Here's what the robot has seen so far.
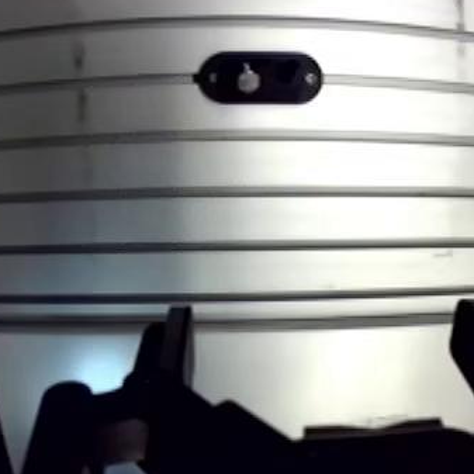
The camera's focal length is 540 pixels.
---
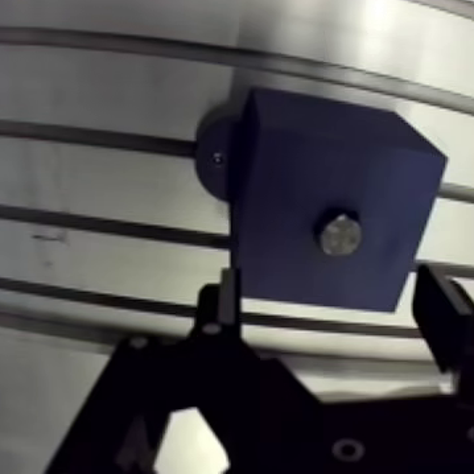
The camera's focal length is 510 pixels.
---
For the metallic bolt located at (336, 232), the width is 1.7 centimeters.
